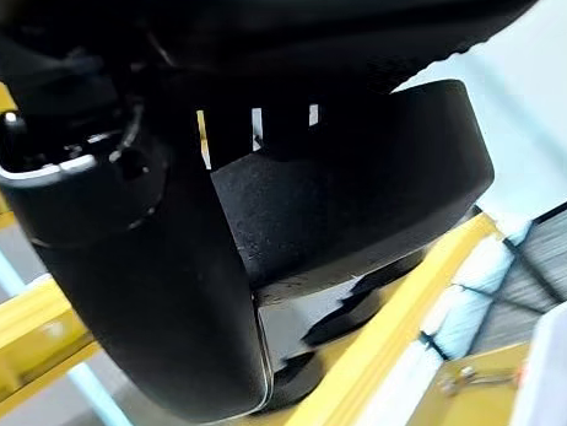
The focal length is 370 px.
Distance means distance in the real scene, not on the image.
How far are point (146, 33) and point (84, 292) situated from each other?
4.9cm

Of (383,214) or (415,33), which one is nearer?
(415,33)

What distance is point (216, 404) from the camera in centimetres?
8.9

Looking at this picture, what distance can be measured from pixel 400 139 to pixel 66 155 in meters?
0.066

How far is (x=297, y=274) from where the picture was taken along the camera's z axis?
0.087 metres

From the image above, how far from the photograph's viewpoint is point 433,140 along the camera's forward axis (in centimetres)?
8.2

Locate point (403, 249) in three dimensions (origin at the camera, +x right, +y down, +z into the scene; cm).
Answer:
(2.7, 0.9, 8.7)

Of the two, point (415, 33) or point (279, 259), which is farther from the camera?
point (279, 259)

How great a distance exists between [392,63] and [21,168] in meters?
0.064

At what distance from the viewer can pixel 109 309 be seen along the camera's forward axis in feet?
0.236

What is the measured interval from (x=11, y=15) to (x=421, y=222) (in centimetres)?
8.0

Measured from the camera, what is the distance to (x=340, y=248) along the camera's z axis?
8.5 centimetres

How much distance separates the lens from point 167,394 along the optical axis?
0.282ft

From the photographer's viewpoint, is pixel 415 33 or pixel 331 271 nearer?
pixel 415 33

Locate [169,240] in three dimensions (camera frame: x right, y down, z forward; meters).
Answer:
(-0.022, 0.005, 0.069)

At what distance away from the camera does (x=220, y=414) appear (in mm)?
92

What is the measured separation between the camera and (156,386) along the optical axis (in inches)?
3.31

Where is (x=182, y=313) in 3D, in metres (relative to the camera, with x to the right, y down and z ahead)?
(-0.022, 0.021, 0.076)

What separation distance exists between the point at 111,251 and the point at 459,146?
74mm

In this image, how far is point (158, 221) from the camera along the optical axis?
6.7cm
